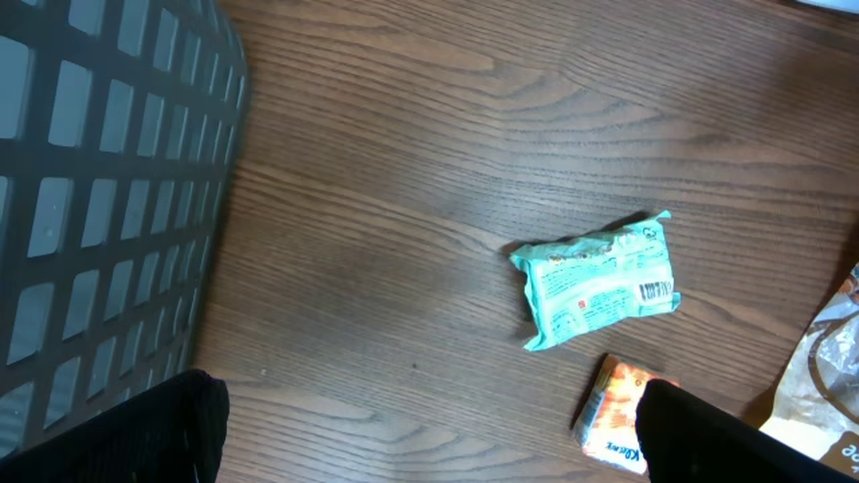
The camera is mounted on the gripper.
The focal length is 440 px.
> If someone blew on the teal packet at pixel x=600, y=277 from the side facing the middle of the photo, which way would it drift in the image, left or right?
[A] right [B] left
A
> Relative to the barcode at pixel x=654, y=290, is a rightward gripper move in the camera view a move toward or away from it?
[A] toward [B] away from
A
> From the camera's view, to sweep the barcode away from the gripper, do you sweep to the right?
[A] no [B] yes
B
